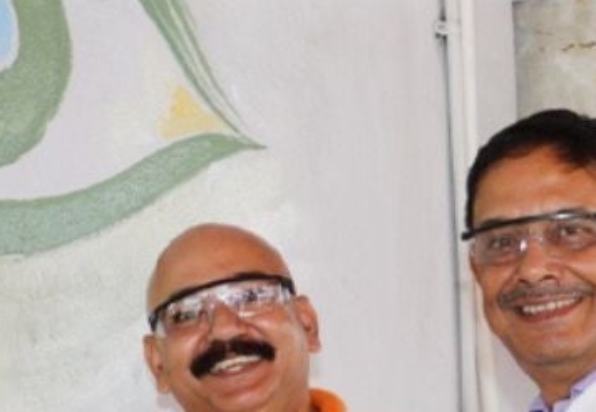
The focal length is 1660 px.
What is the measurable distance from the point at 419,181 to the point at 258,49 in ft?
1.27

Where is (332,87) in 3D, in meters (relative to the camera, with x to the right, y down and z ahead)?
(0.05, -0.19, 2.62)

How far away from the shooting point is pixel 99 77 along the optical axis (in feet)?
7.59

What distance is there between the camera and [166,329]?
6.69 ft

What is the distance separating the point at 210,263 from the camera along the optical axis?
2063 millimetres

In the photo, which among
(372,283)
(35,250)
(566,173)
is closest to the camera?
(566,173)

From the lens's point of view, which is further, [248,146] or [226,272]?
[248,146]

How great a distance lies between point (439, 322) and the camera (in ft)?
8.98

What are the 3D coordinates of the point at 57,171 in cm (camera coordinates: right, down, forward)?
(-32, -5, 226)

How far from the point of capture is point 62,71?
2275 mm

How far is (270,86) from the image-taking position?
2526 millimetres

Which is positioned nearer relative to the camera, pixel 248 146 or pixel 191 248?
pixel 191 248

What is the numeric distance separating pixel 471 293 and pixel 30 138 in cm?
86

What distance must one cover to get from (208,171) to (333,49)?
13.7 inches

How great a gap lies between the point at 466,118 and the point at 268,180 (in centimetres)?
42

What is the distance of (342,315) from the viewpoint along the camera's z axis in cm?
258

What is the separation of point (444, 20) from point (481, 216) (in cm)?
103

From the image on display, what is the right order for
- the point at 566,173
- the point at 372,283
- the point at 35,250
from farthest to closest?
the point at 372,283 → the point at 35,250 → the point at 566,173

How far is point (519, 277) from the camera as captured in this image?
1739mm

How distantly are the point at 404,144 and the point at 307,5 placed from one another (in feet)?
0.95

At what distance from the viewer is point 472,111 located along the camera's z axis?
2.74 meters

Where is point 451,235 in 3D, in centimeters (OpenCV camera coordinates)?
(26, 5, 277)
